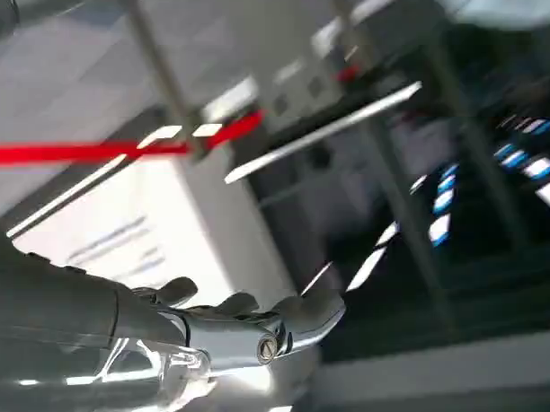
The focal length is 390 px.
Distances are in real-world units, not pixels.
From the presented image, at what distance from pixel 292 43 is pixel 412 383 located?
9.556 ft

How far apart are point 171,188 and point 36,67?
151.3 cm

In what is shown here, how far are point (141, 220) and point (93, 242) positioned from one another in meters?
0.665

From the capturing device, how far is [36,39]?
5.463ft

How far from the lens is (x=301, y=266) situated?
4194 mm

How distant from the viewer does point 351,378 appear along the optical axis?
11.006 feet

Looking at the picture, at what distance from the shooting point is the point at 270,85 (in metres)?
1.062

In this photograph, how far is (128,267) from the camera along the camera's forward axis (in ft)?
11.394

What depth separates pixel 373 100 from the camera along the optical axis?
0.988 meters

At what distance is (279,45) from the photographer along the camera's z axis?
1.057 meters

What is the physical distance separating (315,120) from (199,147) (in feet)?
1.748

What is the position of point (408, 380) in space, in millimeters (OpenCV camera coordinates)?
(1027, 1357, 3120)

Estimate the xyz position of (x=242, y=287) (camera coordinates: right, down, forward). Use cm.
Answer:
(-28.5, 69.4, 328.7)

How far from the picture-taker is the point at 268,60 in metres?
1.064

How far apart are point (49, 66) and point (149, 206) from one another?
160.7 centimetres

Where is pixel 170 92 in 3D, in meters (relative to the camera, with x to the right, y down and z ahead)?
(-0.389, -0.423, 1.406)

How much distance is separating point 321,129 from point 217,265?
7.586 feet

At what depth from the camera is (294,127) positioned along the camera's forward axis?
1039mm
